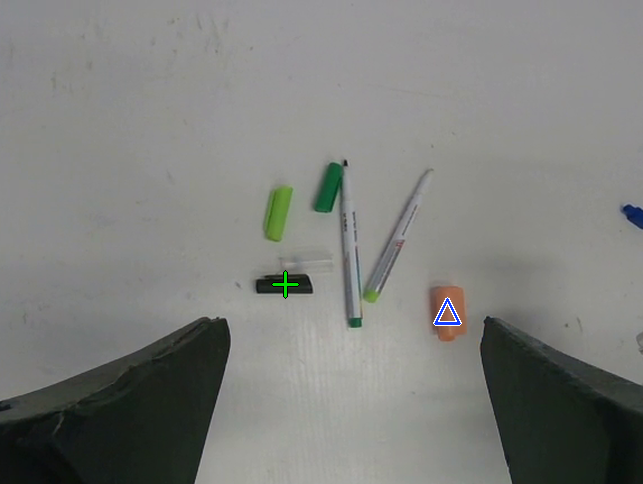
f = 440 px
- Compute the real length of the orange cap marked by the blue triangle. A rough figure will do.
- 4cm
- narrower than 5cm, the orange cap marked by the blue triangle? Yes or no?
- yes
